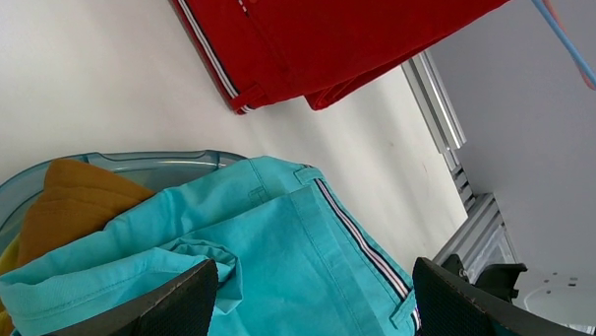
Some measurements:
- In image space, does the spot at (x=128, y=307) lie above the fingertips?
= No
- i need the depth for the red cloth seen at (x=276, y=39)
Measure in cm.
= 32.8
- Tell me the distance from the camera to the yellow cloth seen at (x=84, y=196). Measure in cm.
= 23.7
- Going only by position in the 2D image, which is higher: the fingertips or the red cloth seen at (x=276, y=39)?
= The red cloth seen at (x=276, y=39)
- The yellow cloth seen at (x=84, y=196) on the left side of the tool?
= Yes
